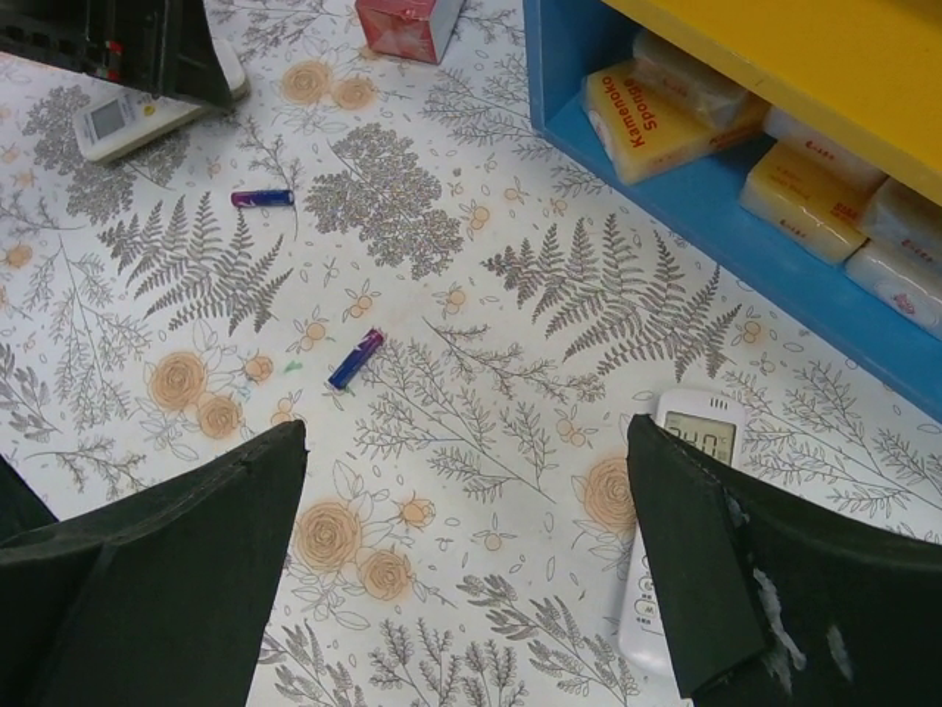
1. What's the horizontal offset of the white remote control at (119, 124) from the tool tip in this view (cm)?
That's 25.4 centimetres to the left.
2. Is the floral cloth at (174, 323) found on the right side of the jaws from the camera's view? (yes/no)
no
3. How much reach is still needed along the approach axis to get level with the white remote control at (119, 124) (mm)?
Something like 314 millimetres.
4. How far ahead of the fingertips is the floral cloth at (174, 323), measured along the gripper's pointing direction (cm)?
Approximately 18.8 centimetres.
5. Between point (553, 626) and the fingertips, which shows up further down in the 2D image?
In the 2D image, point (553, 626) appears further down.
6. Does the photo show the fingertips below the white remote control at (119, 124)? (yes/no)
Yes.
